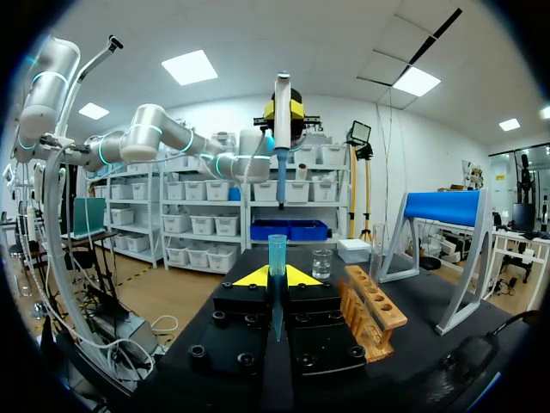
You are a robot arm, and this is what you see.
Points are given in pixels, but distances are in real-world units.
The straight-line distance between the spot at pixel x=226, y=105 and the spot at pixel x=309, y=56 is 152cm.
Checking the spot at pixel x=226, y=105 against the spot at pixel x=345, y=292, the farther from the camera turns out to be the spot at pixel x=226, y=105.
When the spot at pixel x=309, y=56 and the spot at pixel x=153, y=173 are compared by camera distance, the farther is the spot at pixel x=153, y=173.
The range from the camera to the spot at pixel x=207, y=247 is 222cm.
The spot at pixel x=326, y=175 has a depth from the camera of 184cm.
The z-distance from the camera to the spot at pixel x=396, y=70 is 148cm.
